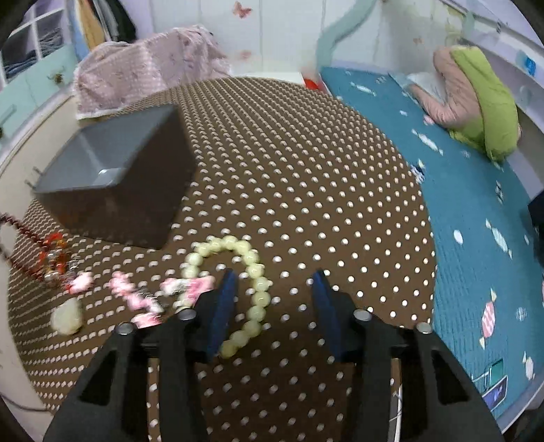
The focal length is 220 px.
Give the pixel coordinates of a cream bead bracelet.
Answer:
(254, 265)

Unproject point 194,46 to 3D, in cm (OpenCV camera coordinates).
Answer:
(-41.0, -92.1, 80.5)

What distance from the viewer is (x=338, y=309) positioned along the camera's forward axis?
80mm

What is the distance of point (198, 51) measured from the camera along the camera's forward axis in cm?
84.3

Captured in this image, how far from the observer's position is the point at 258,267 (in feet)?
0.432

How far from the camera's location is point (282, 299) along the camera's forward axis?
122mm

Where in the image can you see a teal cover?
[465, 189]

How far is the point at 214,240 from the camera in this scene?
5.74 inches

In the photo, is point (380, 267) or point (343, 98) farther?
point (343, 98)

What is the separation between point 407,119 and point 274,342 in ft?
3.569

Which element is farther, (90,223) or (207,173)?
(207,173)

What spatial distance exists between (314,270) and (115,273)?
145 mm

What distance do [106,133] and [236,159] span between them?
5.67 inches

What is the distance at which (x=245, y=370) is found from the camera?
0.098 m

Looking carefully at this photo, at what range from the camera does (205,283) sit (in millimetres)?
126

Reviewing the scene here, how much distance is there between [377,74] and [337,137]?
149.3 cm

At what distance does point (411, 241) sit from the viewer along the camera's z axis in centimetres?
13.7

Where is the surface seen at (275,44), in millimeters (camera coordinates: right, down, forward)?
(22, -1159, 1070)

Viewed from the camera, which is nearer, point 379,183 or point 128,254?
point 128,254

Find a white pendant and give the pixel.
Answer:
(66,316)
